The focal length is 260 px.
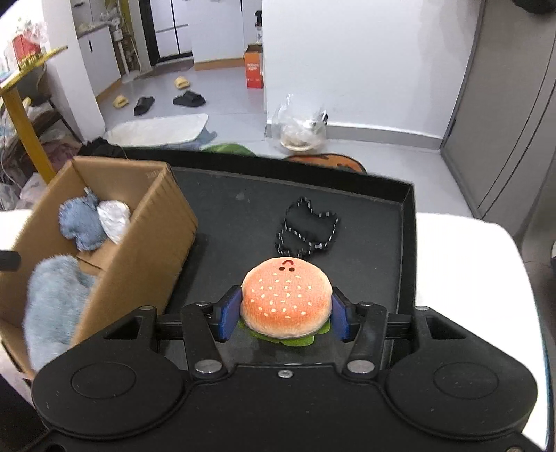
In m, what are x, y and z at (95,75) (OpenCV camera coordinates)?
(-1.772, -1.428, 1.595)

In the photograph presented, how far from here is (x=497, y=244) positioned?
0.789ft

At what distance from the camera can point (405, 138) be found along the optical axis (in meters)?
1.150

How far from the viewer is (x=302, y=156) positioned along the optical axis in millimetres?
1101

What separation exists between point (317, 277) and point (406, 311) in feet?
0.371

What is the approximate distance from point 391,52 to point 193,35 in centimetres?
179.4

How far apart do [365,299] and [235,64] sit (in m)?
2.348

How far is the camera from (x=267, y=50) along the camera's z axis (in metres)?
0.876

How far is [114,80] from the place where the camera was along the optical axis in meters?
1.907

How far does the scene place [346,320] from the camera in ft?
0.323

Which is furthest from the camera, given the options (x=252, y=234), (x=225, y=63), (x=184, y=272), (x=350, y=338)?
(x=225, y=63)

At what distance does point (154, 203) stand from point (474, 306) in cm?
30.2

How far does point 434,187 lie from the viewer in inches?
39.86

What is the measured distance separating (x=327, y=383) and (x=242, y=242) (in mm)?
215

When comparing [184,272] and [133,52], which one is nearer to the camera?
[184,272]

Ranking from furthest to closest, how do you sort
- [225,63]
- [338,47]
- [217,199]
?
[225,63], [338,47], [217,199]

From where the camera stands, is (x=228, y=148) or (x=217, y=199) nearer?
(x=217, y=199)

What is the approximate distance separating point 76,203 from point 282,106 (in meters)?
0.912

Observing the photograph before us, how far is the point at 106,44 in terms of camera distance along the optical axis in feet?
5.157

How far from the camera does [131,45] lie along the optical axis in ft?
6.353

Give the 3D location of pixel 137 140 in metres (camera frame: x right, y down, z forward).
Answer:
(-0.840, -0.499, 1.232)

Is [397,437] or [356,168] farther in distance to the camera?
[356,168]

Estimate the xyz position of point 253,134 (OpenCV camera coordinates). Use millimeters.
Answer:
(-161, -469, 1222)
